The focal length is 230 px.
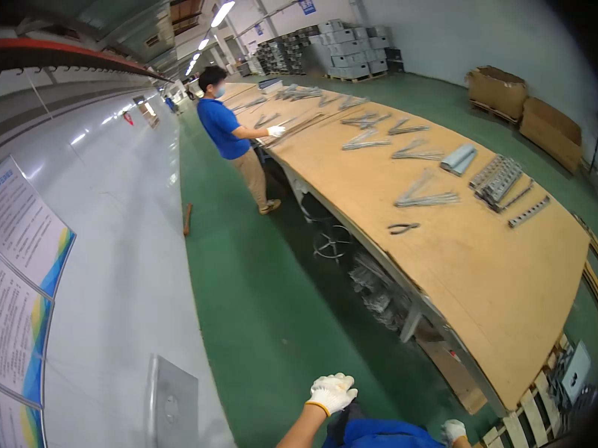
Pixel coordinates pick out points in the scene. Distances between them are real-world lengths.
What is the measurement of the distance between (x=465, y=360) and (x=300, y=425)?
60.3cm

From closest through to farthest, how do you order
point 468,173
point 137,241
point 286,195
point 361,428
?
point 361,428, point 468,173, point 137,241, point 286,195

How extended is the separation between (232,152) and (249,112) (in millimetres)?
1030

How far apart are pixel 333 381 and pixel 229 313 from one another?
137.7 centimetres

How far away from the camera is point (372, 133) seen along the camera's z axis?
4.588ft

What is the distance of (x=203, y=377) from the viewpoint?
1180 mm

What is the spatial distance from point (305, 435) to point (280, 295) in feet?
4.33

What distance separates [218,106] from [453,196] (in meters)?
1.61

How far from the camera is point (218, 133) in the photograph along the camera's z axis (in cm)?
154.6

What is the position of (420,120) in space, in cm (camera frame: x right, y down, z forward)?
(83.9, -70.8, 130.6)

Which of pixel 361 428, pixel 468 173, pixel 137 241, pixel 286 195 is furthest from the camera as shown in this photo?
pixel 286 195

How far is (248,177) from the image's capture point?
6.419 feet

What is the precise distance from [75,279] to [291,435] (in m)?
1.15

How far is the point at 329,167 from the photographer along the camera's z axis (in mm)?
1317

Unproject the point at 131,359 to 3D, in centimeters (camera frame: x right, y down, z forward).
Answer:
(-80.4, 65.9, 75.4)

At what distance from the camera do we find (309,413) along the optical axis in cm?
36.8

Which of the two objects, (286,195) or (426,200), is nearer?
(426,200)

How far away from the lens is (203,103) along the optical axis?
4.817 feet

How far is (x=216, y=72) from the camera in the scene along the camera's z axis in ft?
4.26

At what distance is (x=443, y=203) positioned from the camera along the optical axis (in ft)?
2.96

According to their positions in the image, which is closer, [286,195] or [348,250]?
[348,250]

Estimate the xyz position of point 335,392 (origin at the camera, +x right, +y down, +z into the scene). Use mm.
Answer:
(93, 373, 411)
